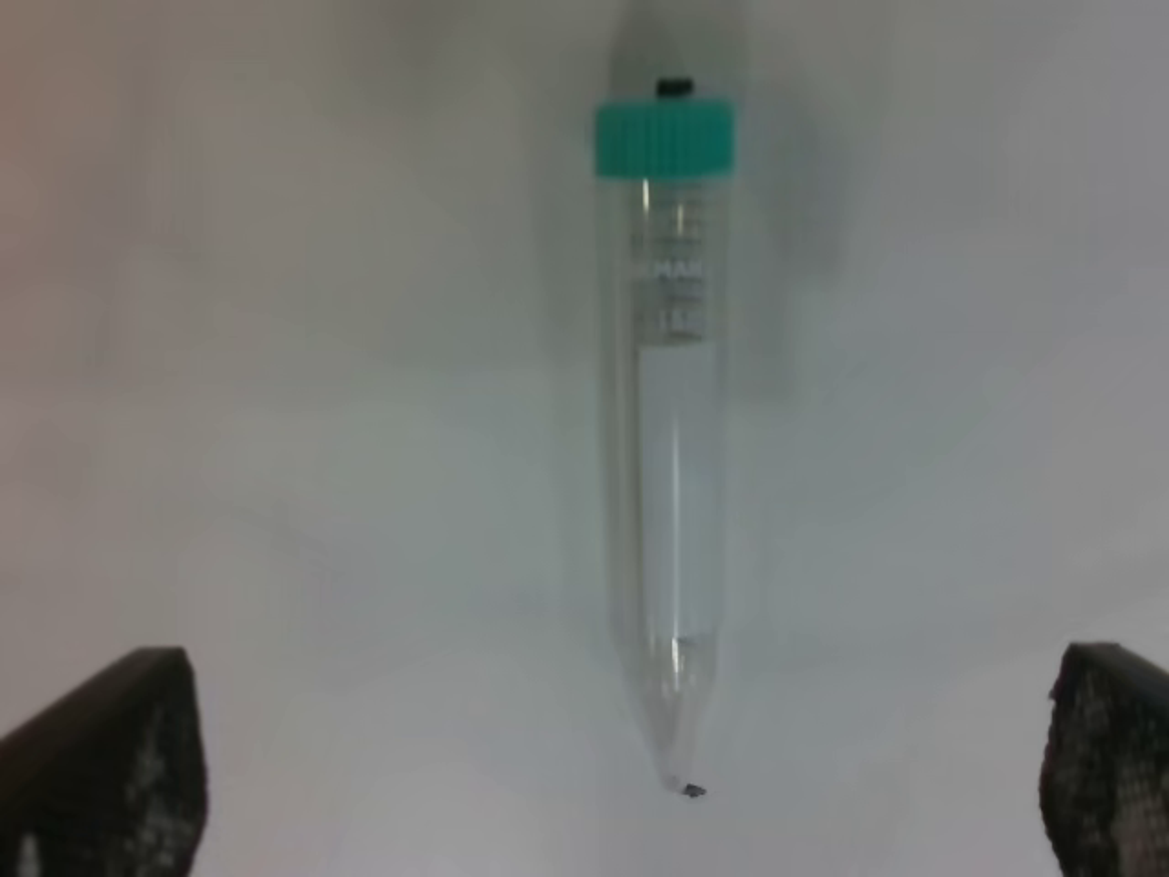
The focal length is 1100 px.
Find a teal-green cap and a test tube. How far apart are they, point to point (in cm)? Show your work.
Teal-green cap: pixel (663, 139), depth ~ 17.0 cm
Test tube: pixel (667, 457), depth ~ 19.7 cm
Difference in the image plane ~ 4.9 cm
Depth difference = 19.7 - 17.0 = 2.7 cm
Distance = sqrt(difference in the image plane**2 + depth difference**2) = sqrt(4.9**2 + 2.7**2) = 5.6 cm
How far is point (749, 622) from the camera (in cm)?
20.6
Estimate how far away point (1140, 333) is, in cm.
18.9
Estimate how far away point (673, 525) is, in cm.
20.1
